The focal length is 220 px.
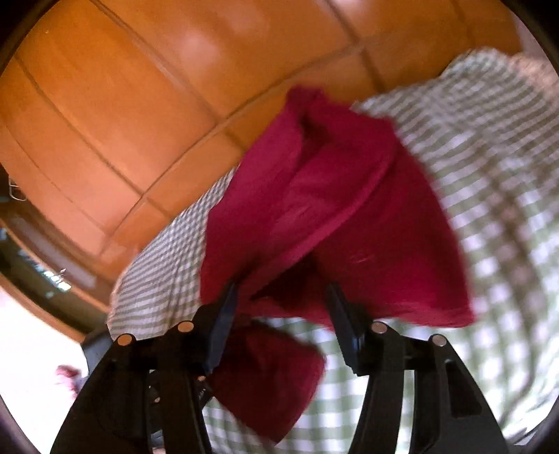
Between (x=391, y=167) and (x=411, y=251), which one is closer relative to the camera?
(x=411, y=251)

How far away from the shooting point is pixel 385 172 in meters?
0.213

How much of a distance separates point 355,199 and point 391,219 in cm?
4.4

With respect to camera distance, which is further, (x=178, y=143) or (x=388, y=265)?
(x=178, y=143)

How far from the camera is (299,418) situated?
12.9cm

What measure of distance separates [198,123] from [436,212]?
1.836 ft

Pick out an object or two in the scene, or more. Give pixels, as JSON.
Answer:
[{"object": "checked tablecloth", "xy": [489, 175]}]

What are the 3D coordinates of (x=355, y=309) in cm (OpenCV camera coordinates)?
(3.5, 3.4, 8.9)

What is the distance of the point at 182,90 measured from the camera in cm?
41.2

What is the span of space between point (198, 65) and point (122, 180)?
1.607 feet

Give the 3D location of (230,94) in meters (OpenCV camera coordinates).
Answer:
(-0.118, -0.343, 0.433)

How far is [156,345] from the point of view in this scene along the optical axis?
69 mm

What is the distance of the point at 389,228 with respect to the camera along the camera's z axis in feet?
0.581

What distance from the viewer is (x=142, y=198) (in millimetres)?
673

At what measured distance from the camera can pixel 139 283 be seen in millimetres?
531

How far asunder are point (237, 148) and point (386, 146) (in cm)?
42.6

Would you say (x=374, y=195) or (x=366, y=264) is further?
(x=374, y=195)

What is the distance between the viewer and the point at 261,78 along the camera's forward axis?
15.86 inches
